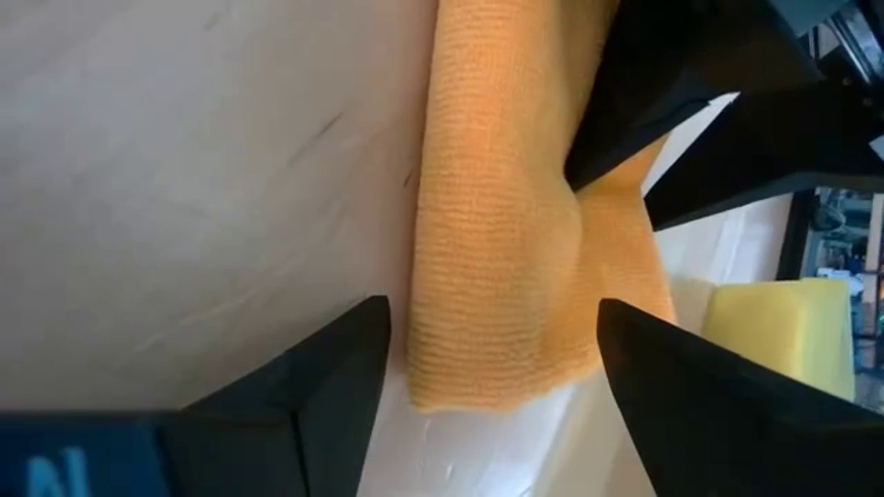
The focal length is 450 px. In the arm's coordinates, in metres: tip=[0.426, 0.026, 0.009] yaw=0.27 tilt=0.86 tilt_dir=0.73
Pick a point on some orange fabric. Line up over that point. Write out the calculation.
Orange fabric: at (496, 249)
Where the gripper would land: (471, 322)
Gap right in the image ≈ 0.006 m
Gap up in the image ≈ 0.018 m
Image right, in the arm's axes = (cos(yaw), sin(yaw)) = (cos(0.27), sin(0.27)) = (0.964, 0.267)
Image up, in the arm's axes = (-sin(yaw), cos(yaw)) = (-0.267, 0.964)
Move = gap right × image right + gap up × image up = 0.006 × (0.964, 0.267) + 0.018 × (-0.267, 0.964) = (0.001, 0.019) m
New position = tip + move = (0.426, 0.026) + (0.001, 0.019) = (0.427, 0.045) m
Distance to move = √(0.001² + 0.019²) = 0.019 m
Lined up before moving (within 0.02 m)? 0.019 < 0.02, so yes
